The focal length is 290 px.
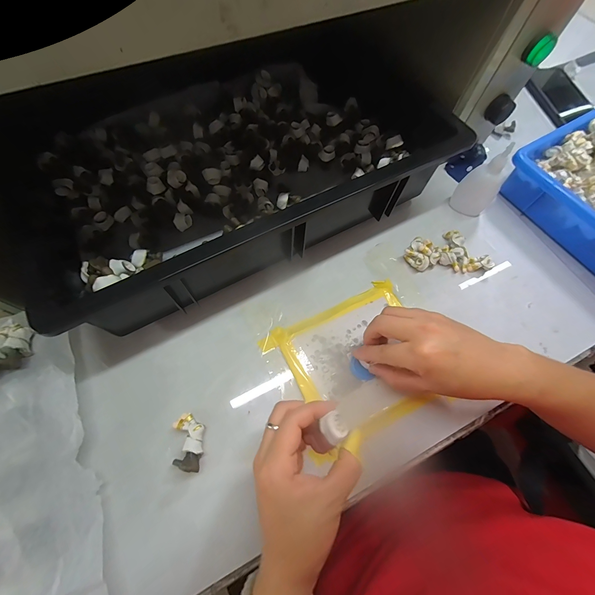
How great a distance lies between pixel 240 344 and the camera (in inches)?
12.47

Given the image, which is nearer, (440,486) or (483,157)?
(440,486)

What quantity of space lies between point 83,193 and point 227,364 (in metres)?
0.268

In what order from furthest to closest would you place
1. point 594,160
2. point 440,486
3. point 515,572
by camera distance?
point 594,160 → point 440,486 → point 515,572

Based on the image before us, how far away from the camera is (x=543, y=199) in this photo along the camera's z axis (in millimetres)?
366

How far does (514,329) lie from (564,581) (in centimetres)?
22.6

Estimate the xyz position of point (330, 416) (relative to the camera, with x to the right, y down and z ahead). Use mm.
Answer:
(25, 90, 218)

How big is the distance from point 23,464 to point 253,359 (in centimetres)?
20.5

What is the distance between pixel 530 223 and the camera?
398 millimetres

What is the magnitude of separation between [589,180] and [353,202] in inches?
11.51

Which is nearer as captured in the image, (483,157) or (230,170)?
(230,170)

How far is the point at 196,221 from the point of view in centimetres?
35.5

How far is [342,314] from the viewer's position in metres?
0.330

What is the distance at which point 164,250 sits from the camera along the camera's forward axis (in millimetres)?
335

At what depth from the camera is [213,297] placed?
13.12 inches

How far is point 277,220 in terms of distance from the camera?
348 mm

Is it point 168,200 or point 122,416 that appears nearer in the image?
point 122,416

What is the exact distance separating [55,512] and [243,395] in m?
0.169

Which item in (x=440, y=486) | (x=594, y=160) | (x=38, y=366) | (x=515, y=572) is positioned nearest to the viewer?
(x=515, y=572)

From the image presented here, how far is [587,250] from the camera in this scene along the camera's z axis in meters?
0.360

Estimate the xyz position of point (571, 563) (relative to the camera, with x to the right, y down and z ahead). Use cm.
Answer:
(17.9, 17.4, 18.8)

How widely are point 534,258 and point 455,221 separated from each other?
0.352 feet

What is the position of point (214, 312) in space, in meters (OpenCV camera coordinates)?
(-0.095, 0.017, 0.329)
